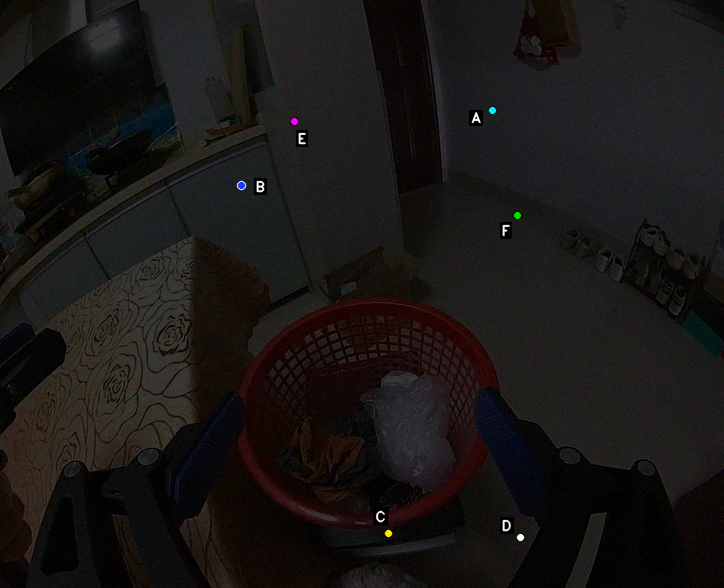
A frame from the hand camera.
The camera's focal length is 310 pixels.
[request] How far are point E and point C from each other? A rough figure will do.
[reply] 911 mm
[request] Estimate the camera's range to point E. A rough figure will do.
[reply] 746 mm
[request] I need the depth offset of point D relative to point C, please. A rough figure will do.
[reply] 255 mm
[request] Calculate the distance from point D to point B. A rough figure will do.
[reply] 1393 mm
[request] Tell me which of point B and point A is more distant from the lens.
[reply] Point A
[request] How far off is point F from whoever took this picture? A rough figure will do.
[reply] 1686 mm
